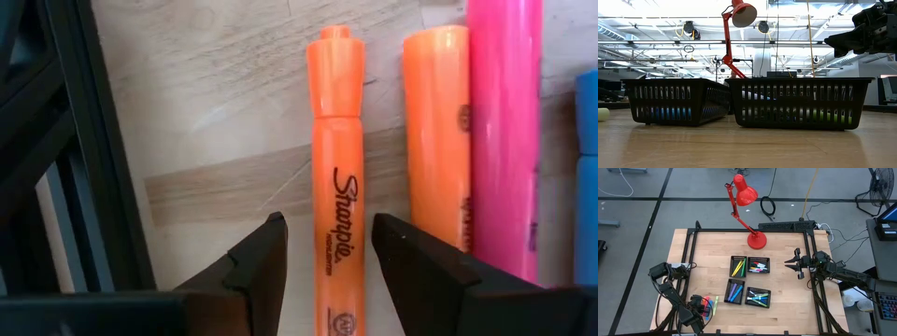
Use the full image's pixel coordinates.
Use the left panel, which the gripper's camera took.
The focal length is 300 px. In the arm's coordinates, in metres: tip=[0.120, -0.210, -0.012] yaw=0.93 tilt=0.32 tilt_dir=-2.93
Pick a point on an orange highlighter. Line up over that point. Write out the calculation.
Orange highlighter: pixel (337, 177)
Where the gripper would land: (329, 224)
Error right in the picture ≈ 0.005 m
Error up in the picture ≈ 0.020 m
Picture right, in the arm's axes = (cos(yaw), sin(yaw)) = (cos(0.93), sin(0.93)) = (0.598, 0.802)
Picture up, in the arm's axes = (-sin(yaw), cos(yaw)) = (-0.802, 0.598)
Move = error right · picture right + error up · picture up = 0.005 · (0.598, 0.802) + 0.020 · (-0.802, 0.598) = (-0.013, 0.016) m
New position = tip + move = (0.120, -0.210) + (-0.013, 0.016) = (0.107, -0.194) m
Length of the move = √((-0.013)² + 0.016²) = 0.021 m
Already lined up (within 0.02 m)? 0.021 ≥ 0.02, so no
